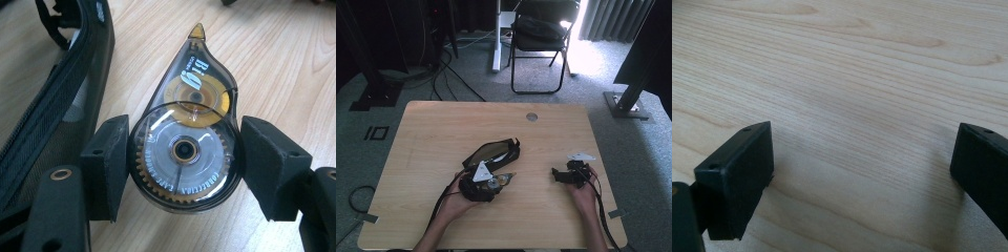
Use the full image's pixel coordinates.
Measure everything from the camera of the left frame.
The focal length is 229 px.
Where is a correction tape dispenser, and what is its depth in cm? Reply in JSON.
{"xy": [185, 142], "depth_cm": 9.2}
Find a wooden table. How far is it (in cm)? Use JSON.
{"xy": [308, 67], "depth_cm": 21.2}
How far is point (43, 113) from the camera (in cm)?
9.7
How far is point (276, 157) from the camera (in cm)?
7.5
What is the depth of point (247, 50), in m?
0.224
